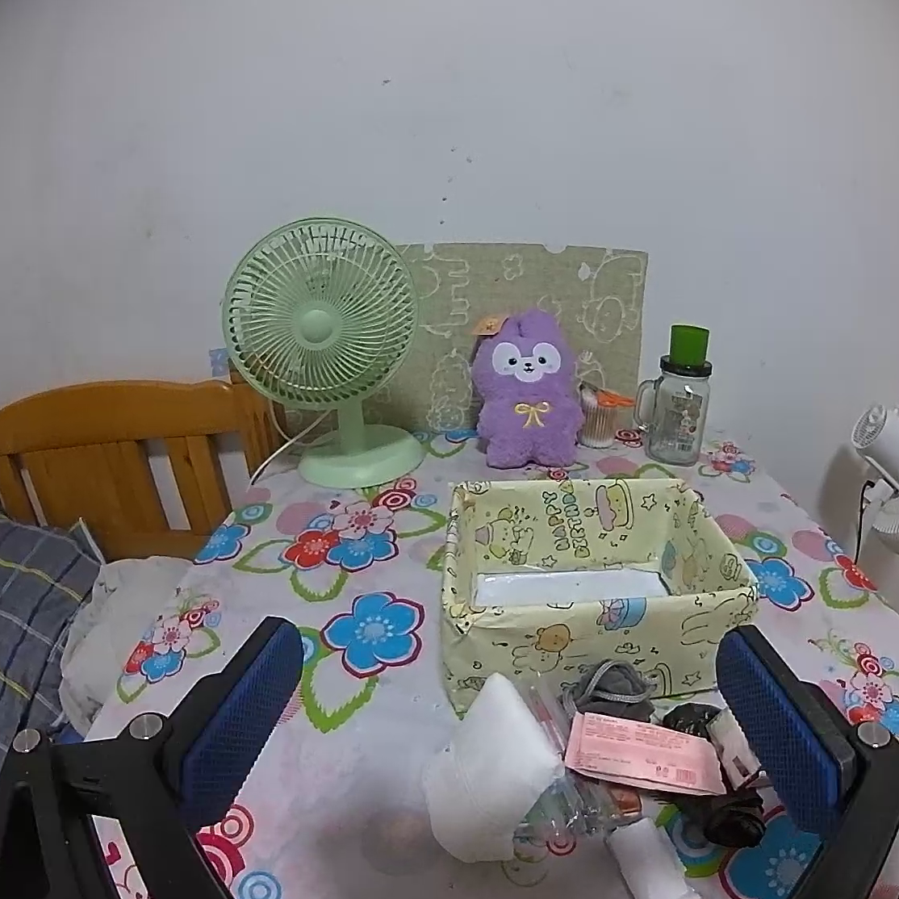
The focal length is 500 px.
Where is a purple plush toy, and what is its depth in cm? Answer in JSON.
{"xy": [523, 372], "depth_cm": 63.8}
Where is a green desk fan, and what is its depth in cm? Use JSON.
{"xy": [321, 303], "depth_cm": 45.4}
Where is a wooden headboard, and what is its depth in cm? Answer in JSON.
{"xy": [92, 478], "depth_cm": 71.6}
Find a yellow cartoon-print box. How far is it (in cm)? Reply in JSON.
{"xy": [504, 525], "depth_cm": 40.9}
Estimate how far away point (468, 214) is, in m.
0.630
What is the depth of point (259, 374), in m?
0.493
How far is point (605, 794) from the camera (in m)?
0.212
